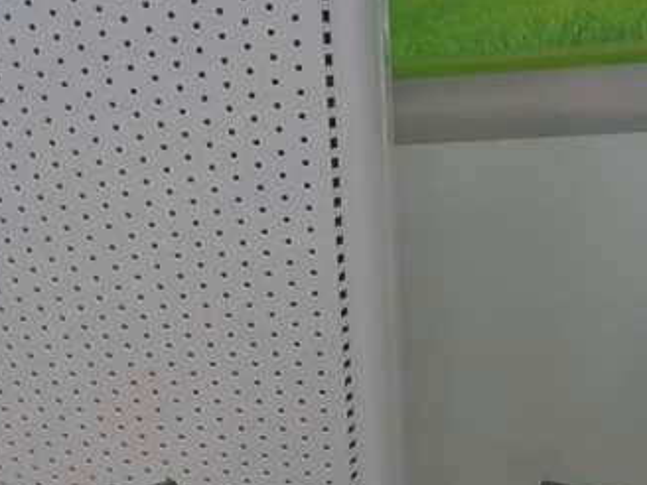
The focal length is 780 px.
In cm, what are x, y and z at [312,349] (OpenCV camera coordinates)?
(-0.8, 8.3, 58.3)

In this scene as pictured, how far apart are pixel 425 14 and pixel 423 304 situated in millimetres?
389

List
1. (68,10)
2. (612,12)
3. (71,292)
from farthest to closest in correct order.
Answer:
(612,12) → (71,292) → (68,10)

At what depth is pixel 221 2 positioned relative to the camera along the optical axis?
1.742ft

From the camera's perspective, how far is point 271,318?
582 millimetres

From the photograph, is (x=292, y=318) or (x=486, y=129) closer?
(x=292, y=318)

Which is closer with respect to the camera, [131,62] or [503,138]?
[131,62]

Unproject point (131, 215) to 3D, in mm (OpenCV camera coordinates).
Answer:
(-142, -19, 578)

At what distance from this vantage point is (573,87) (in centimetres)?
100.7

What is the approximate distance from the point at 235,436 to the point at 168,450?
0.060 meters

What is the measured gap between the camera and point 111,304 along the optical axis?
59.9cm

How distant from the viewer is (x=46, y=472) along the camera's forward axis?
2.127 feet

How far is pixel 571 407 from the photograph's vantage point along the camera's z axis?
111.2 cm

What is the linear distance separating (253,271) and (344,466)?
0.174 metres

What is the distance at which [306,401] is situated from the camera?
0.595m

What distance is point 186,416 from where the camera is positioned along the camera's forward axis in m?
0.614

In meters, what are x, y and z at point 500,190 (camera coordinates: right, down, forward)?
(0.237, -0.068, 1.053)

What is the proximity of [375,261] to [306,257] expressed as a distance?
52 millimetres

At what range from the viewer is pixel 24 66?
56.2 centimetres

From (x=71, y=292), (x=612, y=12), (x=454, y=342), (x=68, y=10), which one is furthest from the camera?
(x=454, y=342)

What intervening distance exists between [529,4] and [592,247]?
32.6 centimetres

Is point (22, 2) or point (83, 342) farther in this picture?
point (83, 342)

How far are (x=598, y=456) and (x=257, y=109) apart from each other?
0.843 m
